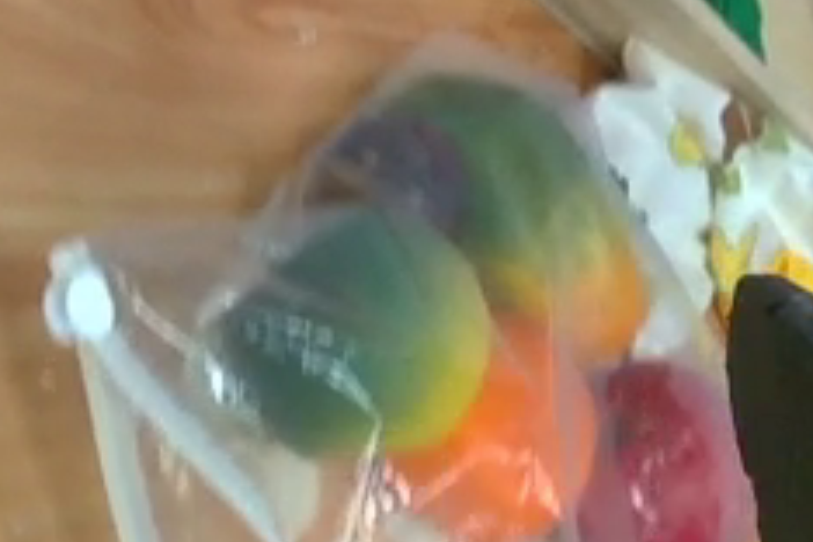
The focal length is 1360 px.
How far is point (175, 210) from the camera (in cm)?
42.8
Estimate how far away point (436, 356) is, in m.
0.38
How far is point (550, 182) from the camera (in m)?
0.48
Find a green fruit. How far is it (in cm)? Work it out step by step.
Position in the image: (356, 349)
Opposite edges: (280, 257), (450, 427)
Span in the image = sqrt((450 - 280)^2 + (427 - 257)^2) = 240 px
Real span ≈ 7.1 cm
Distance from the camera = focal length * real span / span in the image = 1360 * 7.1 / 240 = 40.2 cm
